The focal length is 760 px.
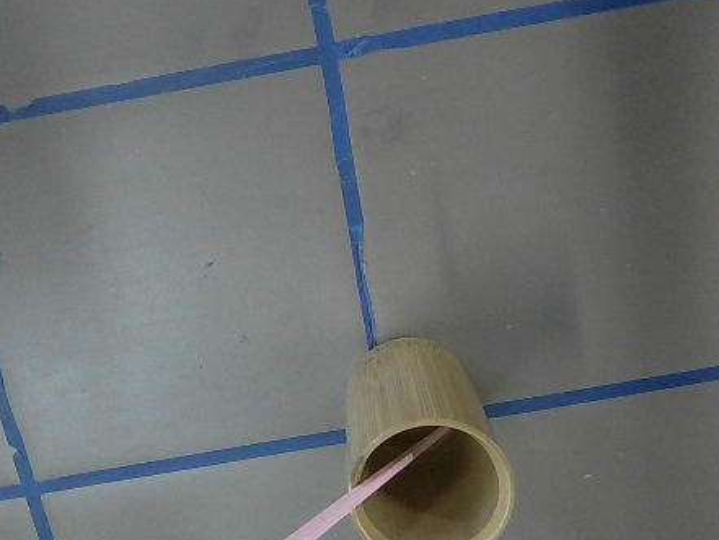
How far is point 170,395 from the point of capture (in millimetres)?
487

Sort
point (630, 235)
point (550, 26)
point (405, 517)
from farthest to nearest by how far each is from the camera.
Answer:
point (630, 235) → point (550, 26) → point (405, 517)

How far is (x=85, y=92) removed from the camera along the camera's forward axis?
443 millimetres

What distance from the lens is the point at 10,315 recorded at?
1.550 feet

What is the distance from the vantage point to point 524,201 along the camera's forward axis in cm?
46.4

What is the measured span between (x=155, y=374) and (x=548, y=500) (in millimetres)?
276

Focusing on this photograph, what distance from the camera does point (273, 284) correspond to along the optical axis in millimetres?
472

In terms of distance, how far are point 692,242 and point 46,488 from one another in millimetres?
447

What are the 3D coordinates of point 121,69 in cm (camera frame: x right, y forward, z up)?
(-13.7, 44.1, 11.5)

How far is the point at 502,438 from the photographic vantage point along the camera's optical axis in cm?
50.0

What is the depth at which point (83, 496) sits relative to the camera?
1.647 ft

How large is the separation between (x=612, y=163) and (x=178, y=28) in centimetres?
26.6

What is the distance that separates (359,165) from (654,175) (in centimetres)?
17.8

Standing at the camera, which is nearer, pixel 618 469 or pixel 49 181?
pixel 49 181

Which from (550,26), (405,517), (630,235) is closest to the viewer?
(405,517)

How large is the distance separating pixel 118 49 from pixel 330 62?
0.397ft

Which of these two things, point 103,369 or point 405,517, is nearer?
point 405,517

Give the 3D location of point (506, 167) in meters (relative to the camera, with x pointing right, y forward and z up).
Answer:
(0.088, 0.459, 0.061)

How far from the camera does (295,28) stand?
0.438 m

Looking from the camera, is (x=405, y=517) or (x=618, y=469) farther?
(x=618, y=469)

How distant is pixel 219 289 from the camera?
47.2 cm

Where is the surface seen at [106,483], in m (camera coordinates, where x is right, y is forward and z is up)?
(-0.169, 0.500, -0.143)

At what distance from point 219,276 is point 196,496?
0.506 ft
